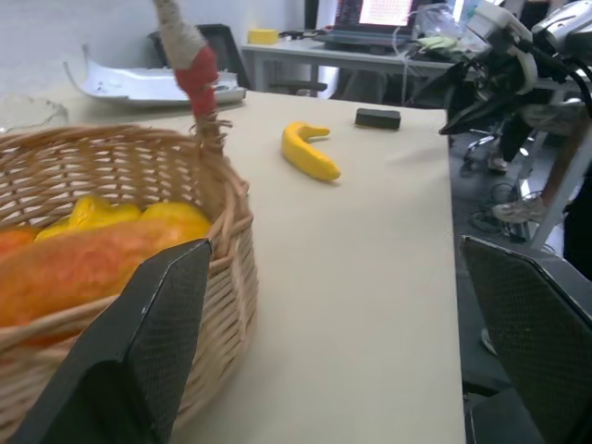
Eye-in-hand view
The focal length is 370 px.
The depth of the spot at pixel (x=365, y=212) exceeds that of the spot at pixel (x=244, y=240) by 20.4 centimetres.
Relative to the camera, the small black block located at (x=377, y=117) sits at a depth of 58.0 centimetres.
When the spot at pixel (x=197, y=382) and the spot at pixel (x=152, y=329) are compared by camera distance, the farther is the spot at pixel (x=197, y=382).
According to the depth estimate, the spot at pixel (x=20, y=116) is 48.2 centimetres from the camera.
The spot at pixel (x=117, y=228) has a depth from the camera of 16.5 centimetres.
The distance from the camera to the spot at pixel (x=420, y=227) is 35.9 centimetres.
